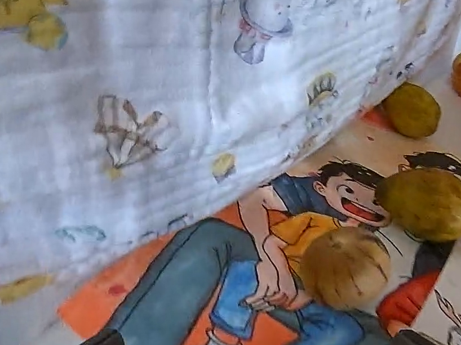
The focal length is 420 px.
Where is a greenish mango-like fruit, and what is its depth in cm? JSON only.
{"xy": [428, 206], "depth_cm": 26.7}
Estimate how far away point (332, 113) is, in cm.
28.0
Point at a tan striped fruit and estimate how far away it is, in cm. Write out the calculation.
Location: (345, 268)
Edges: (305, 250), (386, 284)
Span in pixels = √((386 − 305)² + (284 − 250)²) = 88 px
True span ≈ 4.8 cm
Depth = focal length × true span / span in pixels = 420 × 4.8 / 88 = 22.9 cm
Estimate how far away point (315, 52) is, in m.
0.214
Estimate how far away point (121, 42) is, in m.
0.127
